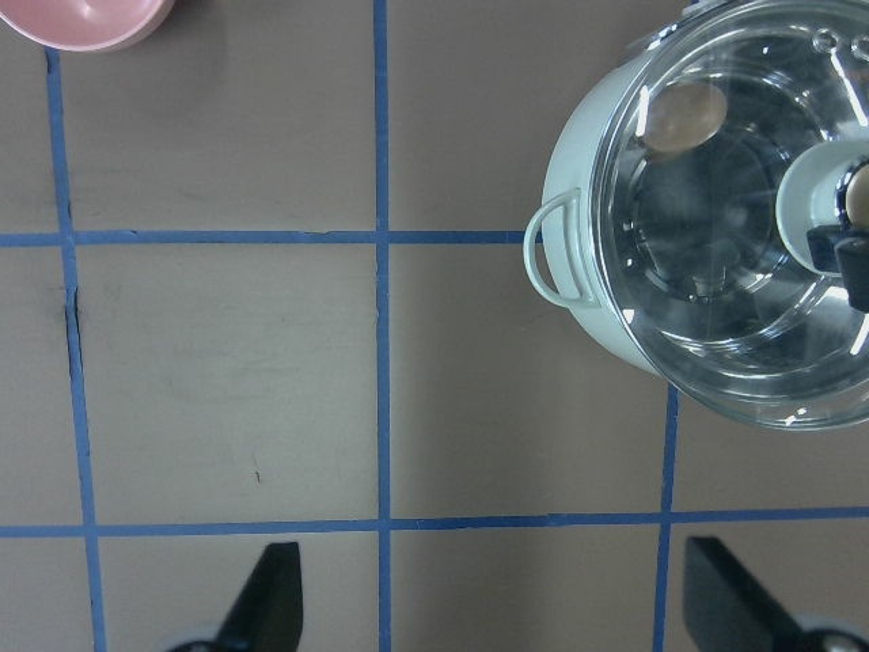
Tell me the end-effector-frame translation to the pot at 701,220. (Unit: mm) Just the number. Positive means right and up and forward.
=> [177, 102, 315]
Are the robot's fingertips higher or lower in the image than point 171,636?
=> higher
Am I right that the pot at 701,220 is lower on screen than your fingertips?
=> no
